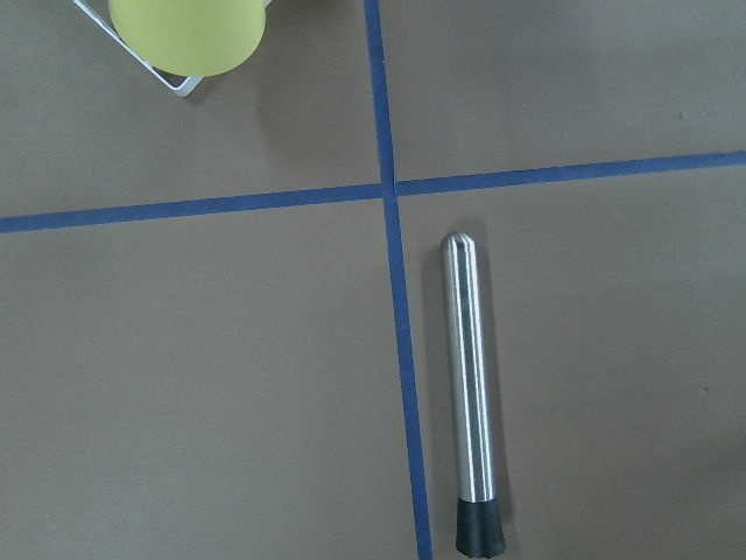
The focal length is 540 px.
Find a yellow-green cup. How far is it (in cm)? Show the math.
Pixel: (188, 37)
Edges: (121, 37), (260, 37)
Size in the image = 260 - 121 = 139 px
Actual size ≈ 6.7 cm
Distance from the camera = focal length · actual size / size in the image = 540 · 6.7 / 139 = 26.0 cm
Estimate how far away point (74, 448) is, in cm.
35.8
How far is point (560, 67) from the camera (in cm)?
36.7
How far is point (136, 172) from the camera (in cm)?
35.5
